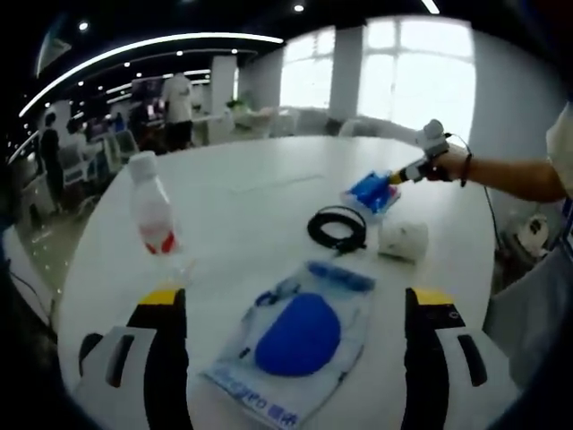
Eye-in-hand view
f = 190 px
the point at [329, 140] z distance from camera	115.0 centimeters.
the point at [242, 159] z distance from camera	68.4 centimeters.
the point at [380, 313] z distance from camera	20.2 centimeters.
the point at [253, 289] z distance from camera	22.9 centimeters.
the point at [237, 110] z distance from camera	281.6 centimeters.
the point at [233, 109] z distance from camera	279.8 centimeters.
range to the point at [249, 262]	27.1 centimeters.
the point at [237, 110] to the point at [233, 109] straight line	8.2 centimeters.
